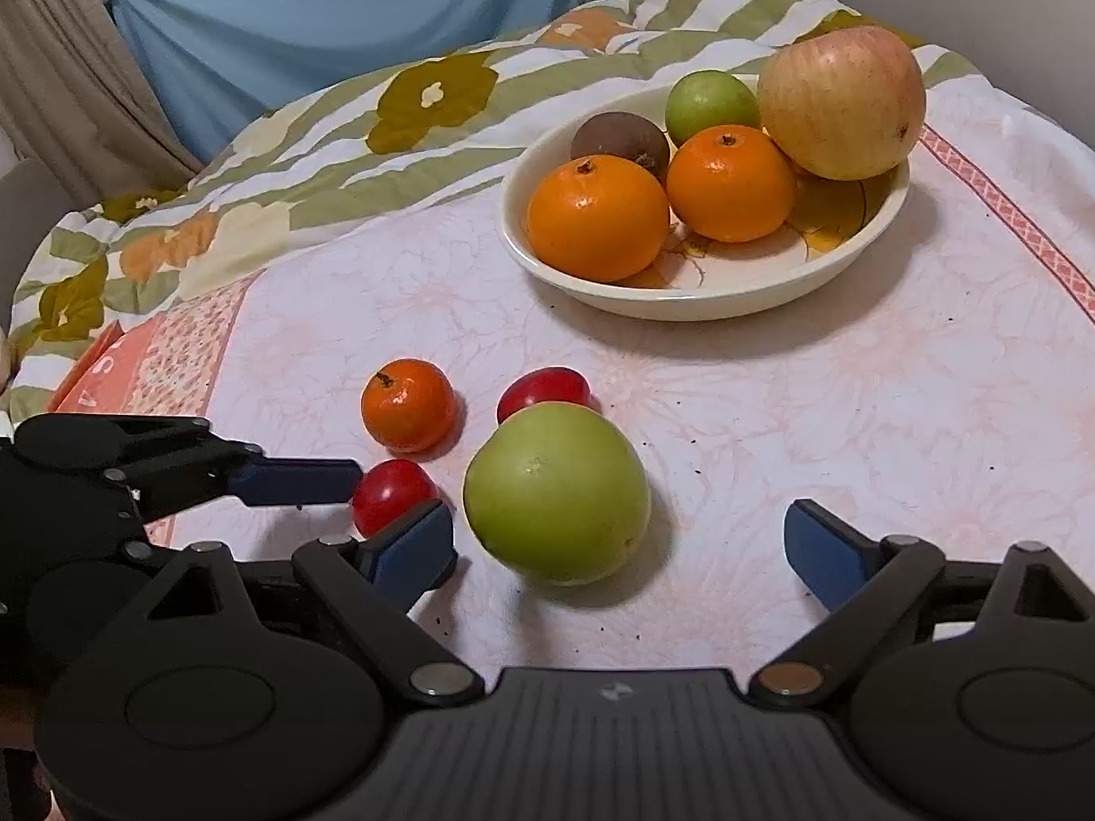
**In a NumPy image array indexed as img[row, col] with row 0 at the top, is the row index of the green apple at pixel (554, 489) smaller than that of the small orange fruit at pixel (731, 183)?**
No.

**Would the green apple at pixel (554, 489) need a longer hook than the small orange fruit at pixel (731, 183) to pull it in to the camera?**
No.

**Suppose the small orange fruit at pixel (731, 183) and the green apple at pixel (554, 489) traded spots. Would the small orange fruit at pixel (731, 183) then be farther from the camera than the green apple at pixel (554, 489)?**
No.

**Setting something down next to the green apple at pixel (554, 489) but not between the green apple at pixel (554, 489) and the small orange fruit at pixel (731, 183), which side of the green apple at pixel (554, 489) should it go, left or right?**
Left.

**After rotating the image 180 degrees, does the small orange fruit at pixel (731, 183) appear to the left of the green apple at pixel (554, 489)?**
Yes.

